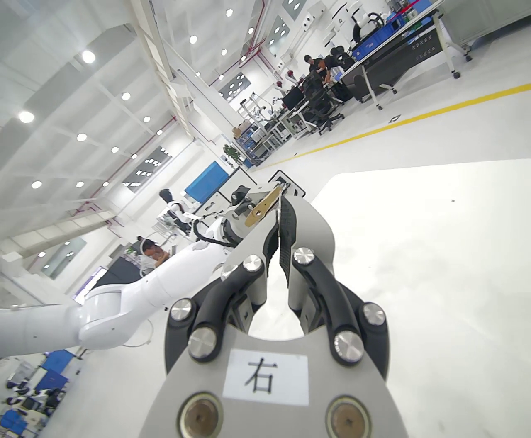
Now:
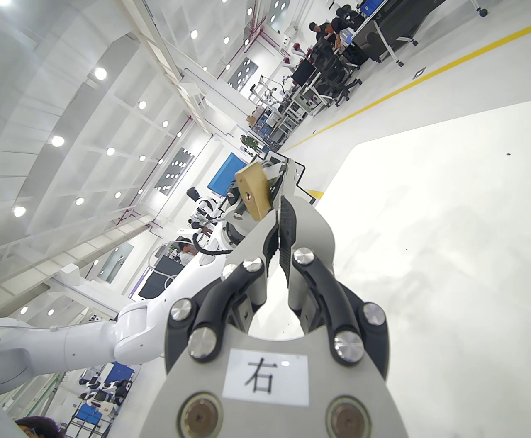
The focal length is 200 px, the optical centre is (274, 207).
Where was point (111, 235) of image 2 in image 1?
[64, 227]
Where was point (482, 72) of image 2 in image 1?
[448, 127]
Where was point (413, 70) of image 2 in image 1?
[390, 115]
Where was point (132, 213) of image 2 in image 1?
[92, 206]
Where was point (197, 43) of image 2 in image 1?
[194, 48]
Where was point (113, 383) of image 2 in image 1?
[44, 391]
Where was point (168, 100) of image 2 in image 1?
[154, 96]
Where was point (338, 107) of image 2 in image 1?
[320, 135]
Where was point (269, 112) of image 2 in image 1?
[255, 127]
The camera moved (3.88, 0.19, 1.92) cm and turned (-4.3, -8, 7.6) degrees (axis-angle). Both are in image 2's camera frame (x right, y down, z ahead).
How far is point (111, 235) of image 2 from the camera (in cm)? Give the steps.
Same point in image 1: (64, 227)
Lens distortion: too large to triangulate
Depth by eye ≈ 510.0 cm
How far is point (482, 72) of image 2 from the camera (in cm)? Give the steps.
Same point in image 1: (448, 127)
Lens distortion: too large to triangulate
Depth by eye ≈ 124.3 cm
